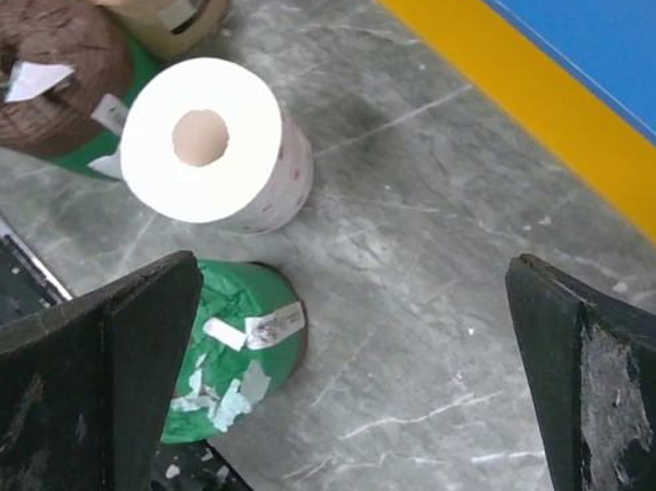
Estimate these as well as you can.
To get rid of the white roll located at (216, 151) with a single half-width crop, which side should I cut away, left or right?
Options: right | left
left
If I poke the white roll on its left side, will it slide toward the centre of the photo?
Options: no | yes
yes
